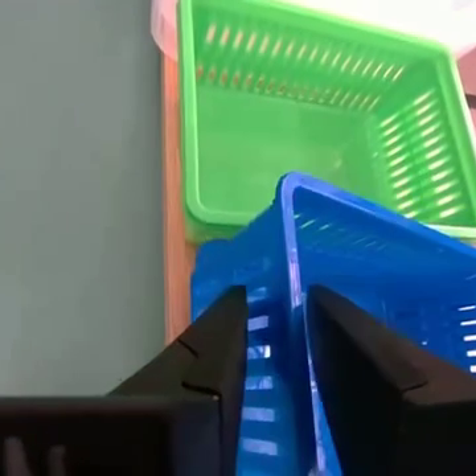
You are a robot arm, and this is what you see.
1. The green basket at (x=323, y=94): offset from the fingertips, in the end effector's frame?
Move 3.3 cm right, 4.5 cm up and 17.5 cm forward.
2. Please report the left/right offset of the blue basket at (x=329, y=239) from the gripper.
My estimate is 1.8 cm right.
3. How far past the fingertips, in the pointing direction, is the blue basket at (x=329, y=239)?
Around 5.0 cm to go.
